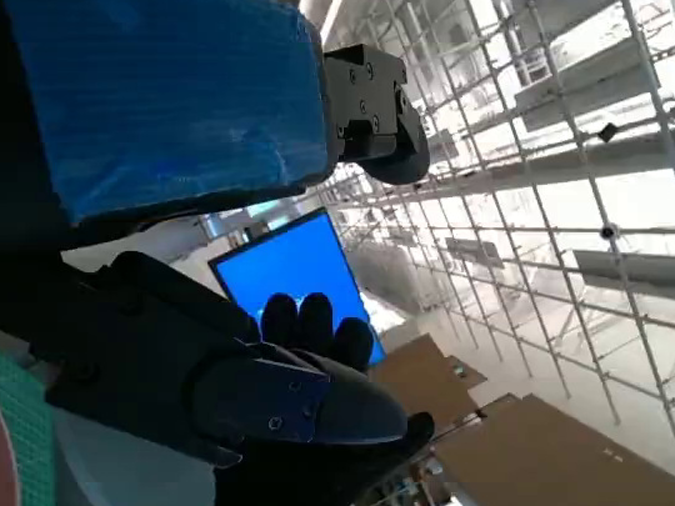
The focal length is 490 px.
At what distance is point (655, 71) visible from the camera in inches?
94.62

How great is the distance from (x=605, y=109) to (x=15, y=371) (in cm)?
303.4

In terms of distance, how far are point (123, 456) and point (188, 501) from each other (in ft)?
0.543

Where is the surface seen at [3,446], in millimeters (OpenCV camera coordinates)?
(-197, 114, 282)

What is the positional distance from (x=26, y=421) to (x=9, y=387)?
0.038 meters

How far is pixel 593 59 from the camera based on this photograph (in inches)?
105.59

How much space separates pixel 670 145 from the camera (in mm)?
2339

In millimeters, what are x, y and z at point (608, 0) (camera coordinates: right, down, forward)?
(1343, -1254, 2447)

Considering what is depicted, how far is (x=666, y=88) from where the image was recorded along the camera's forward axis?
7.849ft

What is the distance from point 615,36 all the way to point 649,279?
4.591ft

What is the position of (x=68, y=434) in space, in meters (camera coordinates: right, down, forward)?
(-0.547, 0.368, 0.976)

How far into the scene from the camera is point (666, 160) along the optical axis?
240.3 cm

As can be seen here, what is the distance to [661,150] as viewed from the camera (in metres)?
2.413

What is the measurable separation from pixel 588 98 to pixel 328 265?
7.589 ft

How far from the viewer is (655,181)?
2.622 meters

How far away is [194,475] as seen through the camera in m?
1.018

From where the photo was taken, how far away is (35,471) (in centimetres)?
46.0
